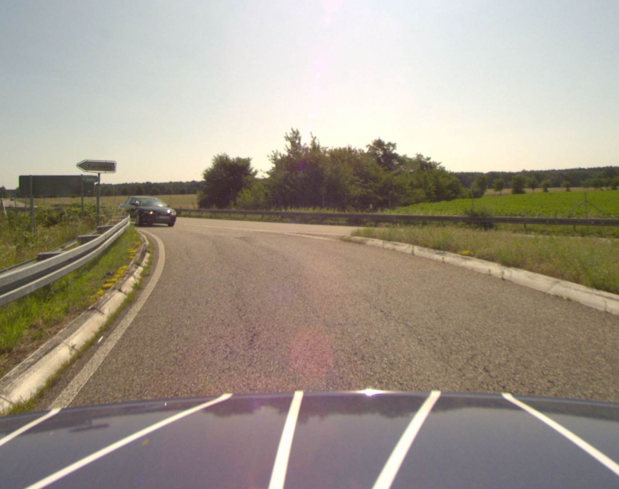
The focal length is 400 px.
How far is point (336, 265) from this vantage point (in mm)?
8786

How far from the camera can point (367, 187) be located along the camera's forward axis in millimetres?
40226

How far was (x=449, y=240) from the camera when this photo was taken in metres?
9.56

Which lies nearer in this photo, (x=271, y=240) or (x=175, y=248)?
(x=175, y=248)

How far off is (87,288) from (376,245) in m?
7.00

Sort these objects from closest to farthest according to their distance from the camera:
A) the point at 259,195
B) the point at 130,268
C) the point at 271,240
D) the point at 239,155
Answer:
the point at 130,268 → the point at 271,240 → the point at 259,195 → the point at 239,155

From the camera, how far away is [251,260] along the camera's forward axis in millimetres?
9406

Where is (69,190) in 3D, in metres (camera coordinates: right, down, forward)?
(-9.28, -2.07, 15.26)

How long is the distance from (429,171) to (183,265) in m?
55.8

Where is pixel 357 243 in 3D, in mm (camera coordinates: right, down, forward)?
(1391, -67, 11910)

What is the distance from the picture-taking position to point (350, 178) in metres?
38.8

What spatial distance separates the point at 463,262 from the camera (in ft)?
25.3

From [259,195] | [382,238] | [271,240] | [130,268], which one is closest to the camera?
[130,268]

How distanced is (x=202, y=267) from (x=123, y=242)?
3182mm

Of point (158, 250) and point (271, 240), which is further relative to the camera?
point (271, 240)

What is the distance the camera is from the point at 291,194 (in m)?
36.2

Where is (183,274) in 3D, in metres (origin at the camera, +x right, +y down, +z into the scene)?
(-2.47, 0.56, 8.00)

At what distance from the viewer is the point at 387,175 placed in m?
41.3

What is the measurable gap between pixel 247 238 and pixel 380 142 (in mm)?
37530

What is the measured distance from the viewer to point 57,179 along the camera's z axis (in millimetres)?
15584

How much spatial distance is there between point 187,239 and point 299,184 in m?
23.9

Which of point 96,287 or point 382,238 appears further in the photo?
point 382,238

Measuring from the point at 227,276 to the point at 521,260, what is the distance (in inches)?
204
